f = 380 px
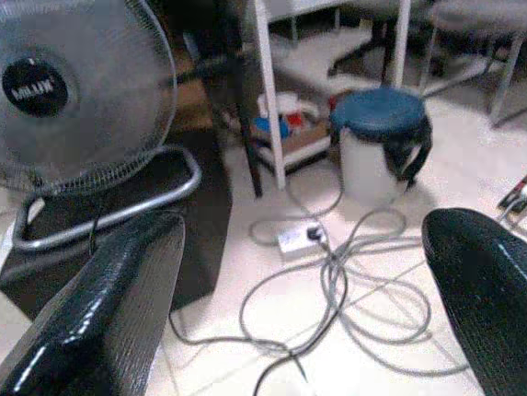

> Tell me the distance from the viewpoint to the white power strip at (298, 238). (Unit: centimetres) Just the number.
104
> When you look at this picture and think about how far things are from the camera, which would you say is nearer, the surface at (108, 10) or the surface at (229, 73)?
surface at (108, 10)
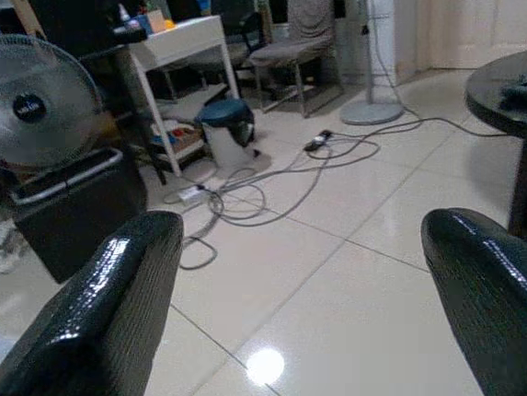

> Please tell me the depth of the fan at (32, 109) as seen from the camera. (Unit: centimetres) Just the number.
126
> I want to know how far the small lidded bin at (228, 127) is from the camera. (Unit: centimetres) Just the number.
175
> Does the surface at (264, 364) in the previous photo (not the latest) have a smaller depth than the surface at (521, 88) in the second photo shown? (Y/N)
Y.
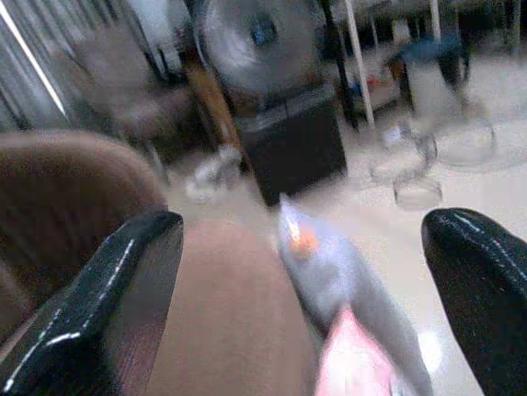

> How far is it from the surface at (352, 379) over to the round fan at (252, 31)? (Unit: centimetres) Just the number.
116
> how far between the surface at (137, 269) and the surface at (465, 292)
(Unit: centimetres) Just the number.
7
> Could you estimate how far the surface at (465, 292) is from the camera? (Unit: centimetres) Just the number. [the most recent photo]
8
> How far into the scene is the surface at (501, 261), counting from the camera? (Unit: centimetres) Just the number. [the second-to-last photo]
7
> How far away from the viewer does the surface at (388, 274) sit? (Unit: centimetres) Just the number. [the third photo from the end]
96
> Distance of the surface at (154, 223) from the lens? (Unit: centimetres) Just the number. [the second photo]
8
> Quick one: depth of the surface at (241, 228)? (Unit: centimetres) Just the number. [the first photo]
116
